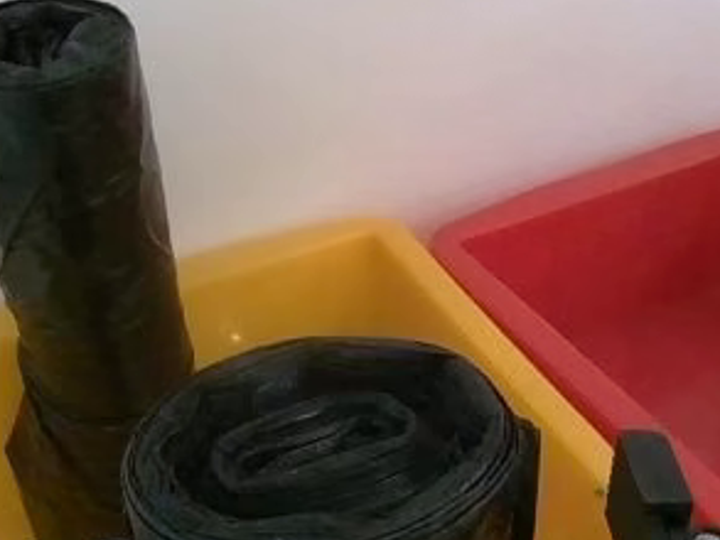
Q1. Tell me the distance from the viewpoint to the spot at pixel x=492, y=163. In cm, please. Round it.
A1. Depth: 34 cm.

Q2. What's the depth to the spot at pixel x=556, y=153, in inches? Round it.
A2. Depth: 14 in.

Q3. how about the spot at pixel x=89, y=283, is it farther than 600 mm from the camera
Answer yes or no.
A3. No

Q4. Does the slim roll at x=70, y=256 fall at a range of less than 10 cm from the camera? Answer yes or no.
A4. No

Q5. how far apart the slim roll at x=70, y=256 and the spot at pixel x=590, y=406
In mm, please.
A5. 138 mm or so.

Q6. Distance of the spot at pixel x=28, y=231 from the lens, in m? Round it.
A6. 0.22 m, roughly.

